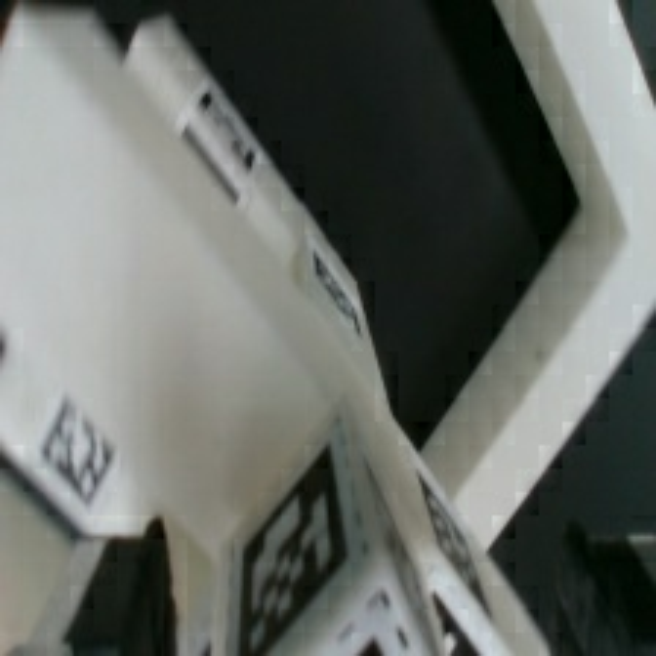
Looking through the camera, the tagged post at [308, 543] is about 3.0 in away.
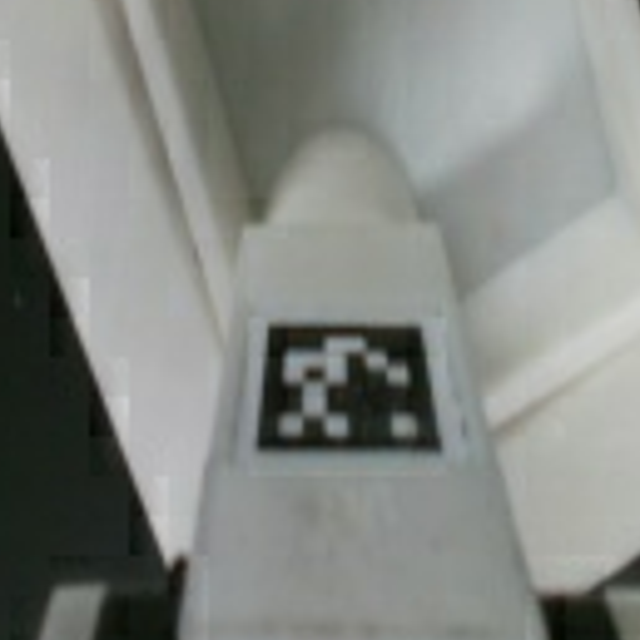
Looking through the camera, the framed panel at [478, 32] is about 5.8 in away.
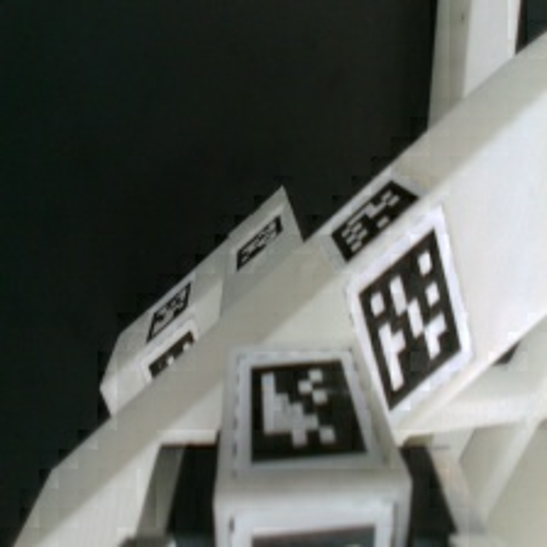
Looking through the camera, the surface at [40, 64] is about 6.6 in away.
